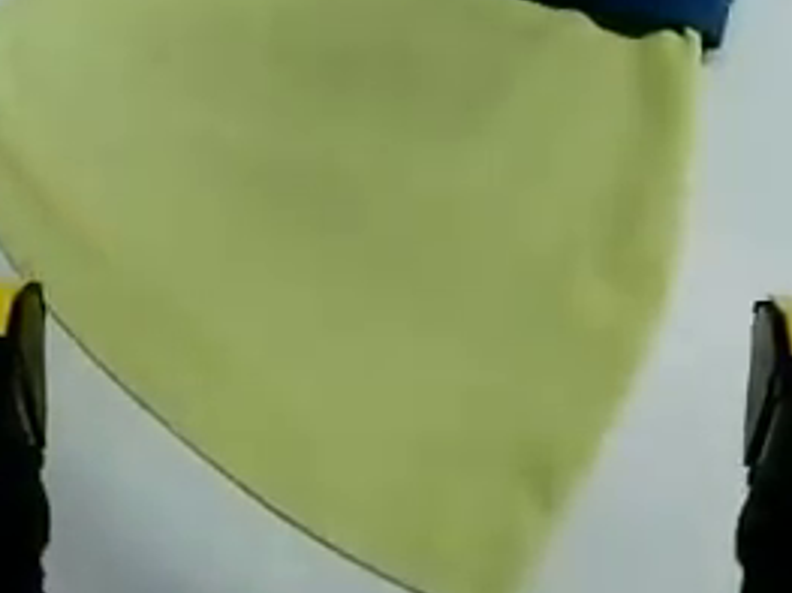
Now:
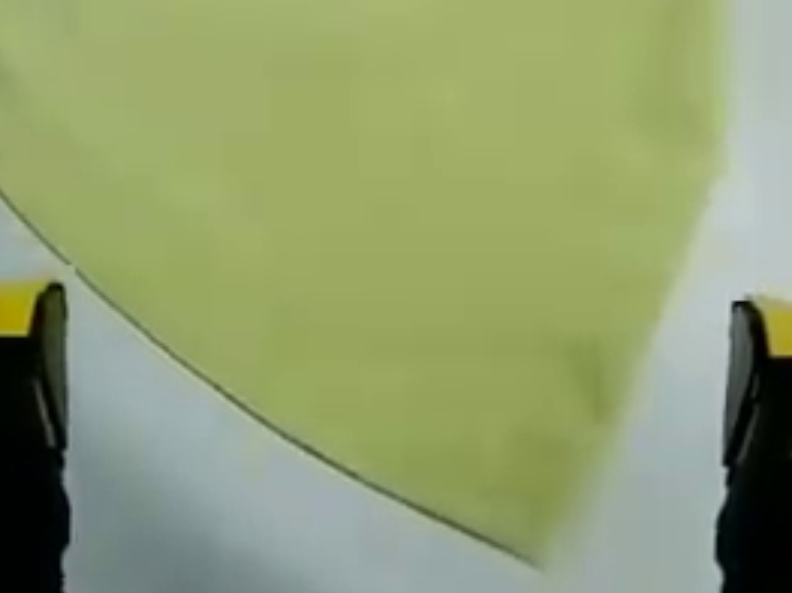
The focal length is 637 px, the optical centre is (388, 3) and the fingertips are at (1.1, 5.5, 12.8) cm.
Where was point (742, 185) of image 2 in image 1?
[691, 322]
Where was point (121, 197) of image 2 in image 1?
[136, 300]
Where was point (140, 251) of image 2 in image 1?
[148, 346]
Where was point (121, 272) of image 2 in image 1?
[132, 363]
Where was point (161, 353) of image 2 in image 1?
[166, 433]
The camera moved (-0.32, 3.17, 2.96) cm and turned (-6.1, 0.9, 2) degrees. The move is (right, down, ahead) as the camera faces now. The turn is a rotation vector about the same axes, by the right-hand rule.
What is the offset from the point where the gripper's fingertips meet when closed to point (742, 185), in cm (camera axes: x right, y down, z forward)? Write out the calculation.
Same point in image 1: (691, 322)
Lens distortion: too large to triangulate
Depth by eye ≈ 15.8 cm
Right of the camera ≈ 10.2 cm
Down from the camera ≈ 5.2 cm
From the fingertips = (right, down, depth) - fingertips = (10.2, 5.2, 15.8) - (1.1, 5.5, 12.8) = (9.1, -0.3, 3.0) cm
Between the fingers? no
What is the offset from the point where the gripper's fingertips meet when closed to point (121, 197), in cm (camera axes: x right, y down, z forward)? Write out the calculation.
Same point in image 1: (136, 300)
Lens distortion: too large to triangulate
Depth by eye ≈ 17.8 cm
Right of the camera ≈ -8.2 cm
Down from the camera ≈ 6.0 cm
From the fingertips = (right, down, depth) - fingertips = (-8.2, 6.0, 17.8) - (1.1, 5.5, 12.8) = (-9.3, 0.5, 5.0) cm
Between the fingers? no
